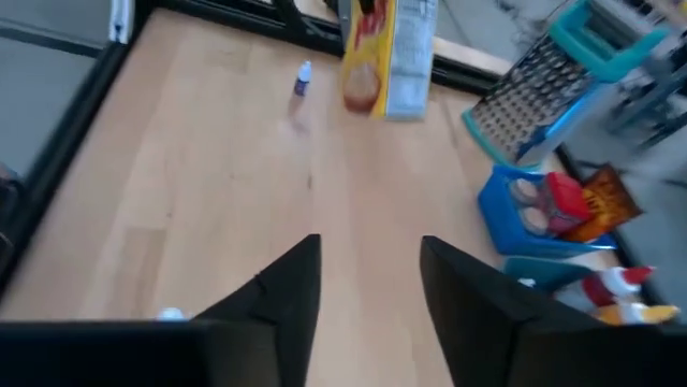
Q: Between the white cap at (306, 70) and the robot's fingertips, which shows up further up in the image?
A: the white cap at (306, 70)
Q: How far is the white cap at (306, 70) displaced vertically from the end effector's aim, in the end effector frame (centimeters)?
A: up: 4.2 centimetres
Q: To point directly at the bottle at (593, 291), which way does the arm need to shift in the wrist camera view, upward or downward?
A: down
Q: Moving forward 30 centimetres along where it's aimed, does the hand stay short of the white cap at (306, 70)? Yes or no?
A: yes
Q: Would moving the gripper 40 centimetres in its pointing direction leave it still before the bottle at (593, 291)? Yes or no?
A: no
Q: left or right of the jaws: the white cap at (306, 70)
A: left
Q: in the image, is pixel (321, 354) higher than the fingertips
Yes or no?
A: no
